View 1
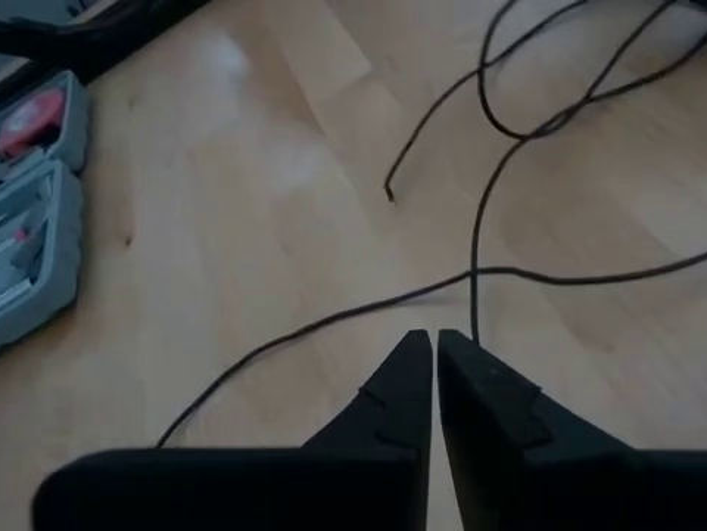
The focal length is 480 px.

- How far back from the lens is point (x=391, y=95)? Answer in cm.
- Point (x=391, y=95) appears at a camera distance of 26 cm.
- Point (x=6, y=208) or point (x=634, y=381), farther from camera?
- Of point (x=6, y=208) and point (x=634, y=381), the more remote from the camera is point (x=6, y=208).
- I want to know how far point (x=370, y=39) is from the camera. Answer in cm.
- Measured from the camera, point (x=370, y=39) is 30 cm away.
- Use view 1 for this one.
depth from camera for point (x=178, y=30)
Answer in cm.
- Looking through the camera, point (x=178, y=30) is about 43 cm away.
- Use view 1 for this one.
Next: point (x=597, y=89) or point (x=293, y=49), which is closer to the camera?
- Comparing point (x=597, y=89) and point (x=293, y=49), the smaller distance from the camera belongs to point (x=597, y=89).
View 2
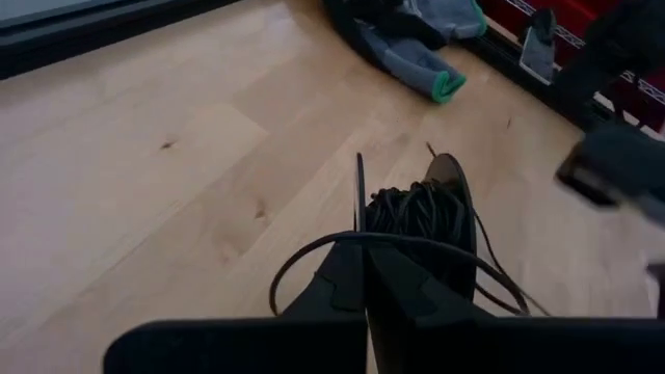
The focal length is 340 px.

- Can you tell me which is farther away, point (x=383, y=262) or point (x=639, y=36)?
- Checking point (x=383, y=262) against point (x=639, y=36), the farther from the camera turns out to be point (x=639, y=36).
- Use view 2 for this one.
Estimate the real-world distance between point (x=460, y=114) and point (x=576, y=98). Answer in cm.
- The direct distance between point (x=460, y=114) and point (x=576, y=98) works out to 21 cm.
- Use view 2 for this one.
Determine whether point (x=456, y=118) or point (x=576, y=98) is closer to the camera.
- Depth-wise, of point (x=456, y=118) and point (x=576, y=98), the nearer is point (x=456, y=118).
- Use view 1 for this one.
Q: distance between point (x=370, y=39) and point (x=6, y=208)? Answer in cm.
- Measured point to point, point (x=370, y=39) and point (x=6, y=208) are 27 cm apart.
